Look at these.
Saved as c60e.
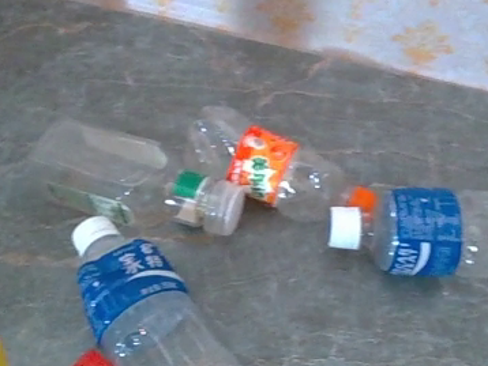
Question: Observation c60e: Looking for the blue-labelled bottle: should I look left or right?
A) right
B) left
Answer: A

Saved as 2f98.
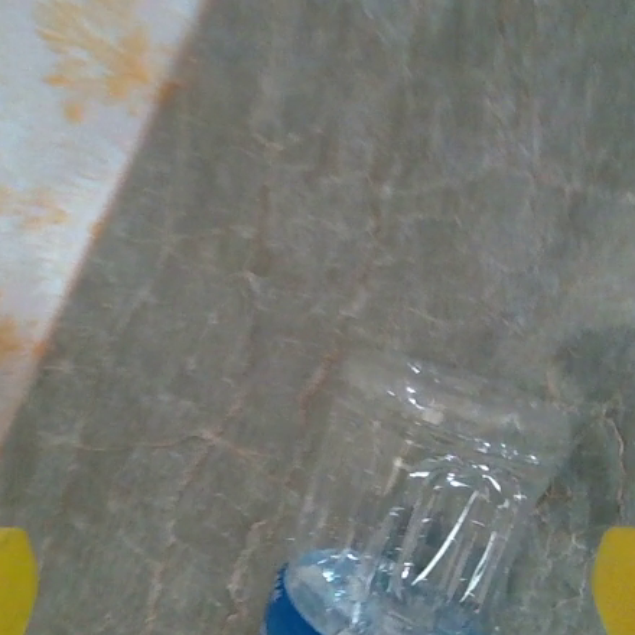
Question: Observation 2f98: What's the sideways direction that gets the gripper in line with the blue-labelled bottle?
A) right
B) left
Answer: A

